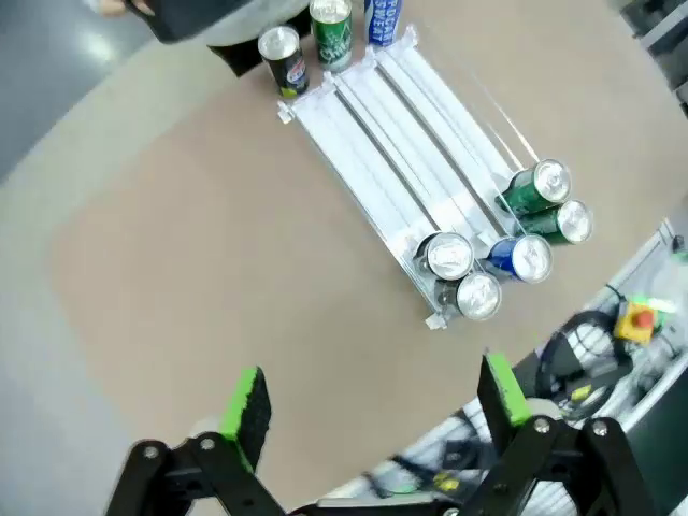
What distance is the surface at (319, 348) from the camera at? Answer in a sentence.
That's 53.2 cm.
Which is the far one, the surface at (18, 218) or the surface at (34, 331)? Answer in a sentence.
The surface at (18, 218) is further away.
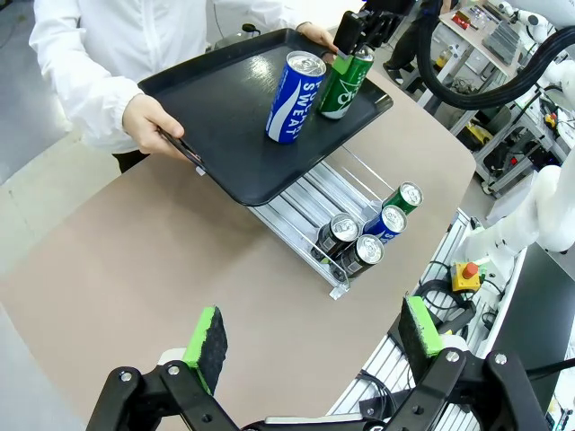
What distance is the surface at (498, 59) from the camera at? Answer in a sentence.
That's 124.7 cm.
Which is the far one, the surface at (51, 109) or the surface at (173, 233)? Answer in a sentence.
The surface at (51, 109) is further away.
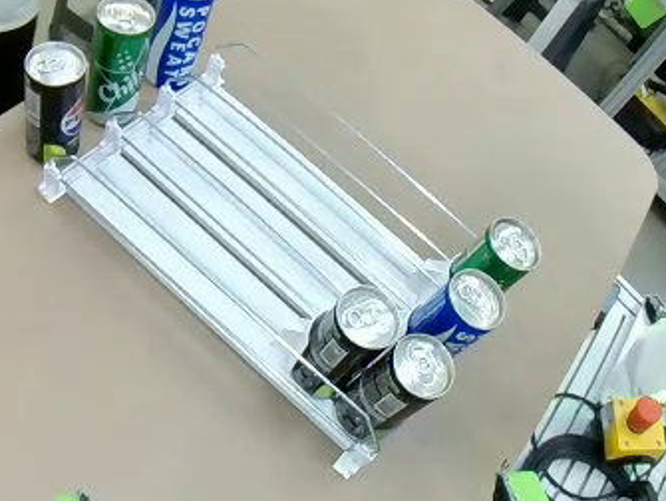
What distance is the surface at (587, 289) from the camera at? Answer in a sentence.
That's 81.9 cm.
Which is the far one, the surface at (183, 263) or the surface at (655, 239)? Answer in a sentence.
The surface at (655, 239) is further away.
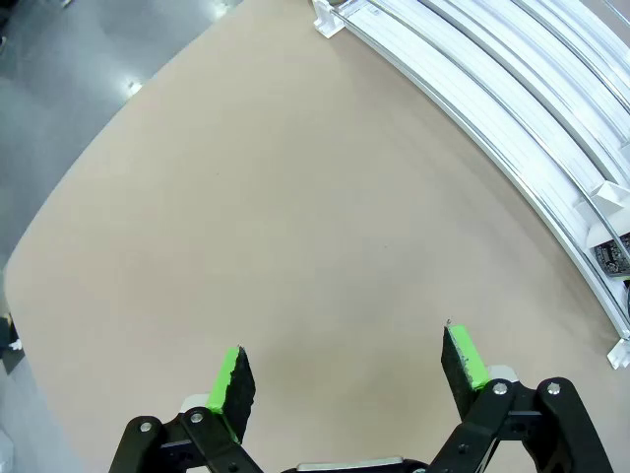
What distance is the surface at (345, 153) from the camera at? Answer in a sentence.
That's 25.7 cm.
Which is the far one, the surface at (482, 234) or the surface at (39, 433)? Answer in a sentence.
The surface at (39, 433) is further away.
